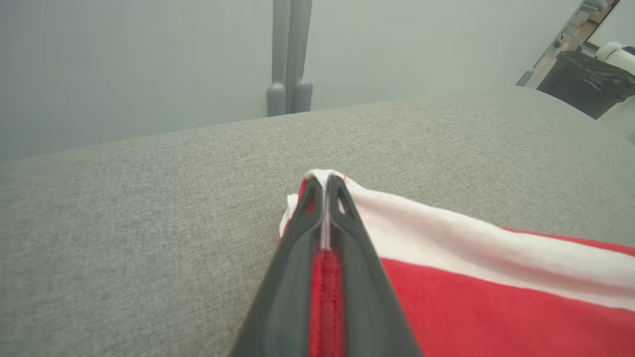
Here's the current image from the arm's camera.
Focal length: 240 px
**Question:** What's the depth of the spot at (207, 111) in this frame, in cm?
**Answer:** 46.6 centimetres

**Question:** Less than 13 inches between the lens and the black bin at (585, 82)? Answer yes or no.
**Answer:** No

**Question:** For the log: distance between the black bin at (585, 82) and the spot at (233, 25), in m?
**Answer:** 1.134 metres

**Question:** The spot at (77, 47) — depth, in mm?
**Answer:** 311 millimetres

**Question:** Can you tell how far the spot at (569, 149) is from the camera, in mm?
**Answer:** 253 millimetres

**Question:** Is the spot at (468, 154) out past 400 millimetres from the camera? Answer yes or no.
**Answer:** No

